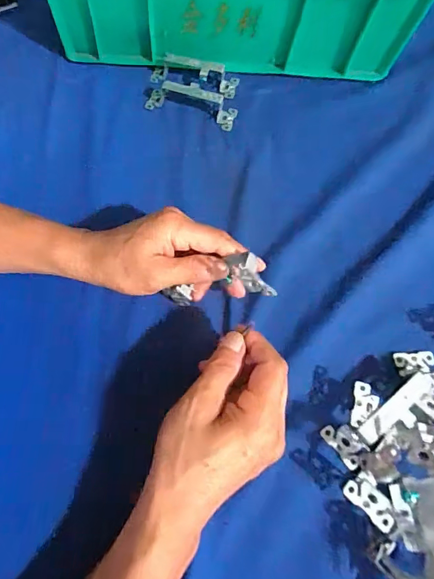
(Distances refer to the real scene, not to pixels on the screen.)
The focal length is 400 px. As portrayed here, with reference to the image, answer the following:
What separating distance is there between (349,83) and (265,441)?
40.7 cm

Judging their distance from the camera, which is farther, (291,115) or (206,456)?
(291,115)

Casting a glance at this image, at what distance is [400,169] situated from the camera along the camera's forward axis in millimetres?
449

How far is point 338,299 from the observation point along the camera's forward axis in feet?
1.320

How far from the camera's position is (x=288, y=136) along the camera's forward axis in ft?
1.489

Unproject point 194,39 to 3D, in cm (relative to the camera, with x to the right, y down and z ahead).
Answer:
(-2.5, -28.6, 42.4)

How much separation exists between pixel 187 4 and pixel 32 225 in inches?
10.97

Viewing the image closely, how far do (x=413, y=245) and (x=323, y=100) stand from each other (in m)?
0.191

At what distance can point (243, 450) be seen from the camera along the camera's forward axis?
27.9 cm

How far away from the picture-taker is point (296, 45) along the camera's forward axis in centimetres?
43.1

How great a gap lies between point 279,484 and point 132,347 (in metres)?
0.160

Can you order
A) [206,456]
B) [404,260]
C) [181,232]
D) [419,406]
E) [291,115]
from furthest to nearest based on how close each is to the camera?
[291,115], [404,260], [419,406], [181,232], [206,456]

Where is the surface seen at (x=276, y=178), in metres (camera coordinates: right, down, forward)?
(0.061, -0.123, 0.438)

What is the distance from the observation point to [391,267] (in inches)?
16.38

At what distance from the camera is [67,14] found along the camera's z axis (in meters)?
0.391

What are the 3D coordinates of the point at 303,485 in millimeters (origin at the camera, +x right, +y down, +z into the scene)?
(61, 147, 353)

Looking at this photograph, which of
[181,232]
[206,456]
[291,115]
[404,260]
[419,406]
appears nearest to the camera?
[206,456]

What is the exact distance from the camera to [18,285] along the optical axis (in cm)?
36.4

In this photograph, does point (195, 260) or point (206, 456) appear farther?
point (195, 260)

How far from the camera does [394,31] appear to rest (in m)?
0.422

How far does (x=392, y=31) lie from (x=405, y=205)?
0.601ft

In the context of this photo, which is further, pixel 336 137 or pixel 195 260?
pixel 336 137

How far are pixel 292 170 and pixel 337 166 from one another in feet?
0.159
